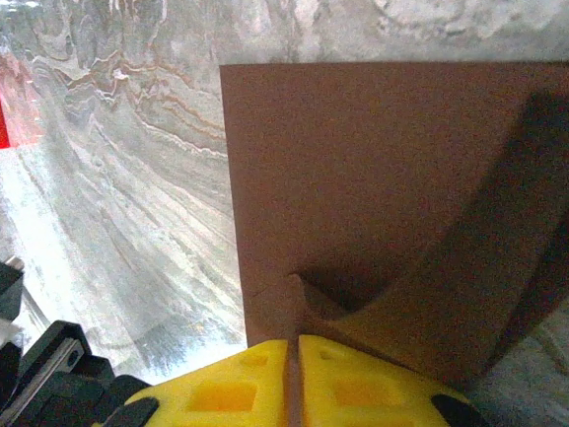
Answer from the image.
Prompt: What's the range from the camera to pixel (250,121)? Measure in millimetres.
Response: Approximately 83 millimeters.

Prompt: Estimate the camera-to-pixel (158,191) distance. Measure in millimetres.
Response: 131 millimeters or so.

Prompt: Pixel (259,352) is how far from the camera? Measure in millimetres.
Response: 82 millimeters, roughly.

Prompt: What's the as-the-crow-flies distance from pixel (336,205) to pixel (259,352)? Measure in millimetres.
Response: Straight line: 36 millimeters.

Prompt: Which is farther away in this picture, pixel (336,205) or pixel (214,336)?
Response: Pixel (214,336) is further away.

